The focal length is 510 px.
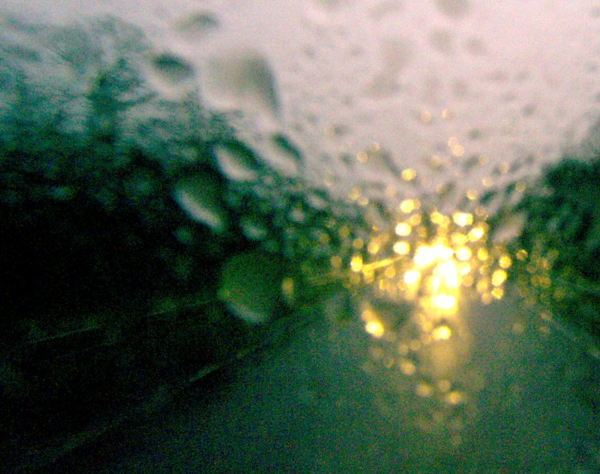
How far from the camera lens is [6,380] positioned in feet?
17.4

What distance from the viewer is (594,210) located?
1098 inches

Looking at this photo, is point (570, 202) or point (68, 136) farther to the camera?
point (68, 136)

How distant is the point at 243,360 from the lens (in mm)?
8237

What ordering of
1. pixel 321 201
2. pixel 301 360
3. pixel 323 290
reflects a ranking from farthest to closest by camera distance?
pixel 321 201, pixel 323 290, pixel 301 360

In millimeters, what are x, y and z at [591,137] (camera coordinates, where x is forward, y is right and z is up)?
(27773, 17673, 6225)

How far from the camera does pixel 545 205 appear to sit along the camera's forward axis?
42.0m

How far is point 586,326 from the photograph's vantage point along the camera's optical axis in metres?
8.69

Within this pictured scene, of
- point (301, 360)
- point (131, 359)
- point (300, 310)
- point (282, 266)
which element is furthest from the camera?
point (282, 266)

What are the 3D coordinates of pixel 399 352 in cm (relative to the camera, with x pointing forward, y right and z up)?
(770, 154, -180)

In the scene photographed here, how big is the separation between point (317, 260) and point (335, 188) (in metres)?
7.52

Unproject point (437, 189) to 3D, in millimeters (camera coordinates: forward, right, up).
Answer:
(3120, 868, 301)

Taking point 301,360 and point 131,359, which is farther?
point 301,360

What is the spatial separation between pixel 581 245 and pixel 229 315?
2516 cm

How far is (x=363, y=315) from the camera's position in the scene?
40.1 ft

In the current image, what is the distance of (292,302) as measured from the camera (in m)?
14.7

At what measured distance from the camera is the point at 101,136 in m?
45.1

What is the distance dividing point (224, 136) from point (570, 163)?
87.0ft

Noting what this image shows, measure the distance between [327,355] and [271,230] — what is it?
38428 mm

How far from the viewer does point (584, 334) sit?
8078 mm

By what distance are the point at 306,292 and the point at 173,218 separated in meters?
13.3

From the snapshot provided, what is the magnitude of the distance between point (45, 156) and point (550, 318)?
51.0m
